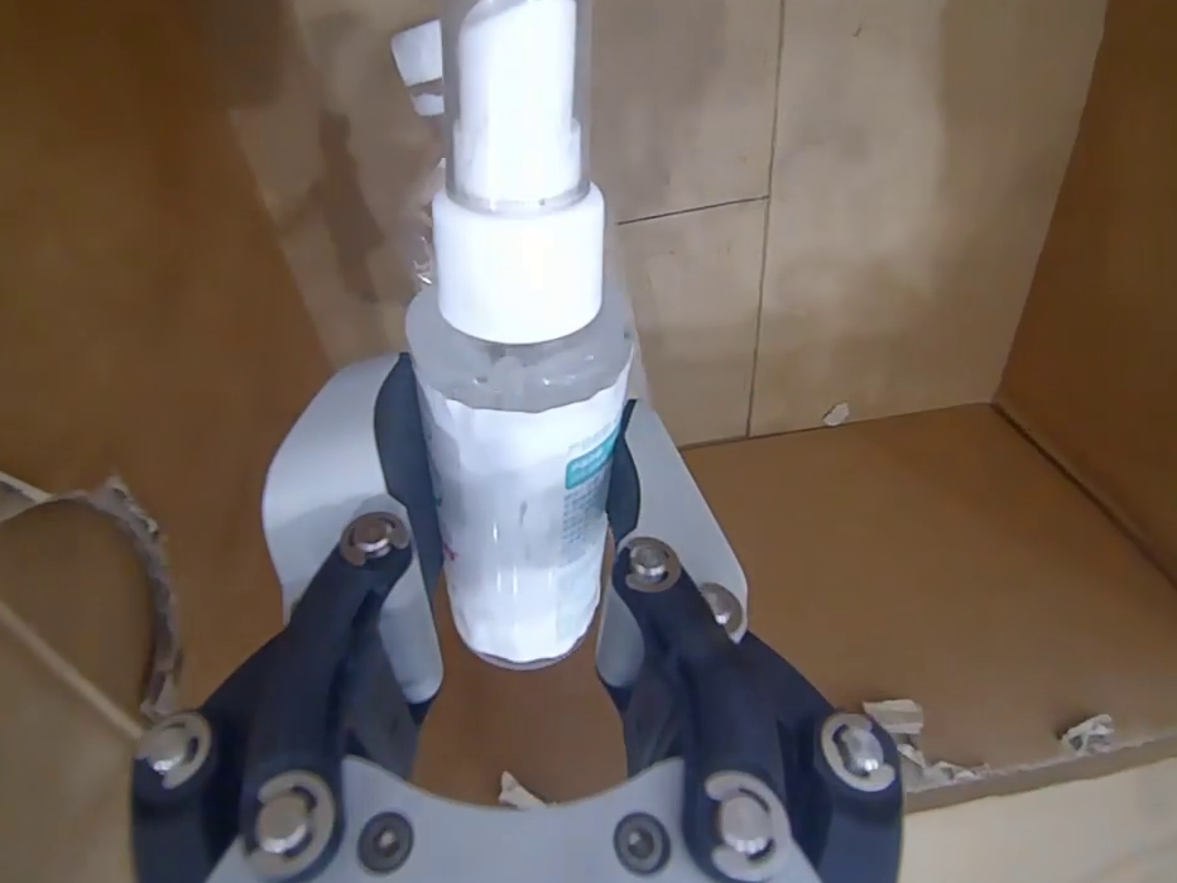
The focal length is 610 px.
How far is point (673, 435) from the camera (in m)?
0.27
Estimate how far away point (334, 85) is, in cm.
18.6
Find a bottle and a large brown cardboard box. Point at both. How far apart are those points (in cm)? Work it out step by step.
Bottle: at (518, 334), depth ≈ 9.3 cm
Large brown cardboard box: at (1129, 537), depth ≈ 20.7 cm
Offset across the image ≈ 23.0 cm
Depth offset = 20.7 − 9.3 = 11.4 cm
Distance = √(offset across the image² + depth offset²) = √(23.0² + 11.4²) = 25.7 cm
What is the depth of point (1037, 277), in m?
0.23
